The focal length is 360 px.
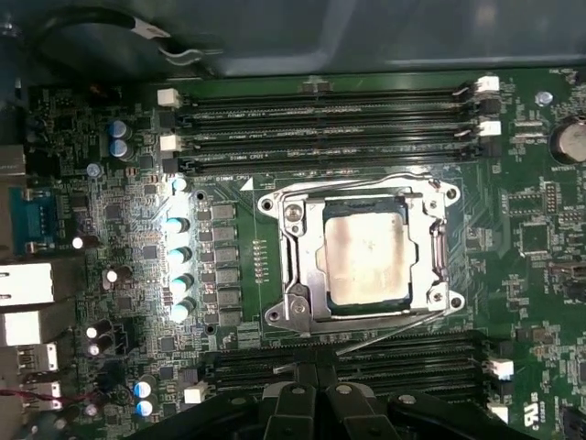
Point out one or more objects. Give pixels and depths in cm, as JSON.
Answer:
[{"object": "cpu", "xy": [366, 252], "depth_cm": 17.8}, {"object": "green motherboard", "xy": [110, 211], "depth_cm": 17.7}]

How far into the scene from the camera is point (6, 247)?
15.9 cm

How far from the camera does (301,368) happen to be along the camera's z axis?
0.137 meters

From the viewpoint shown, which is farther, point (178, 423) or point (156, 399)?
point (156, 399)

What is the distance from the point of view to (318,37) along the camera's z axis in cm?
15.1

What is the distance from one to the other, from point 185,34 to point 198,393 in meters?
0.155

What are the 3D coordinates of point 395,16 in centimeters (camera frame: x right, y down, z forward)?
(3.9, -7.8, 13.5)

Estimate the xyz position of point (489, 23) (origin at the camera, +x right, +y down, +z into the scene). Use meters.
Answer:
(0.079, -0.080, 0.143)

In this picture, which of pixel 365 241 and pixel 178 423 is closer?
pixel 178 423

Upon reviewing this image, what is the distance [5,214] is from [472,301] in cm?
23.0

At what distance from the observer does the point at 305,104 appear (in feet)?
0.590

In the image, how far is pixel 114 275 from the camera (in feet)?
0.549

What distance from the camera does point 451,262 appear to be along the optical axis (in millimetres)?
190

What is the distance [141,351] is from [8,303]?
6.1 centimetres

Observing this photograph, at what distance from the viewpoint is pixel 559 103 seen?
19.0cm

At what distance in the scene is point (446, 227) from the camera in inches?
7.36

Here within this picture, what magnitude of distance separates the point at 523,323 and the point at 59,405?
0.235m
